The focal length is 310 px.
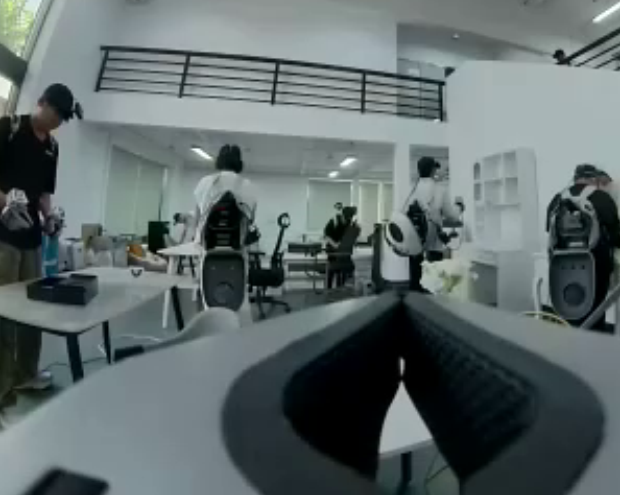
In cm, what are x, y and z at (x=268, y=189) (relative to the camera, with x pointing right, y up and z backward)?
(-117.3, 156.0, -879.8)

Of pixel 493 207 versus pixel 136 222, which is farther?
pixel 136 222

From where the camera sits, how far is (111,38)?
436.6 centimetres

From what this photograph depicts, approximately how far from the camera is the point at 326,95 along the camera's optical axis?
15.120 ft

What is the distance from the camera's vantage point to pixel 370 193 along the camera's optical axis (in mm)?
9082

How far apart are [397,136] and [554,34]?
484.8 centimetres

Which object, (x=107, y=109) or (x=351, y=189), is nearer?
(x=107, y=109)

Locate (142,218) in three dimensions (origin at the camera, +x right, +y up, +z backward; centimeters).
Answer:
(-400.8, 51.4, -762.3)

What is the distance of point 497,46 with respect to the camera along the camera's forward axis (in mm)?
4957

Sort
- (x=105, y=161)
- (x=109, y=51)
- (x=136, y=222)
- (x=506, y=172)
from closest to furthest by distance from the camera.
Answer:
(x=506, y=172)
(x=109, y=51)
(x=105, y=161)
(x=136, y=222)

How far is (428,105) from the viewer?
4.741 metres

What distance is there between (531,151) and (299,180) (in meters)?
6.733

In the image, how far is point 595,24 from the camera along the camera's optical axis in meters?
4.112

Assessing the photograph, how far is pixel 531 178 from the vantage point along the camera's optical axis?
2.745 metres

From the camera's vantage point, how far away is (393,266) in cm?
410.7

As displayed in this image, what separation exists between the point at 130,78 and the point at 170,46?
81.4 cm

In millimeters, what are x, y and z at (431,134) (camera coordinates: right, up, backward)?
(1918, 1755, -4569)

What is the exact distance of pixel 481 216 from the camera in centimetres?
352.0

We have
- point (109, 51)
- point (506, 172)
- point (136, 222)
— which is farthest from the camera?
point (136, 222)

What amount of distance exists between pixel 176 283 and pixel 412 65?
21.505 ft

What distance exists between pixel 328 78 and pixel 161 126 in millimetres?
2696

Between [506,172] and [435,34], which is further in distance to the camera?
[435,34]

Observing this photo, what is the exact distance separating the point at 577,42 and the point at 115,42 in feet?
31.904
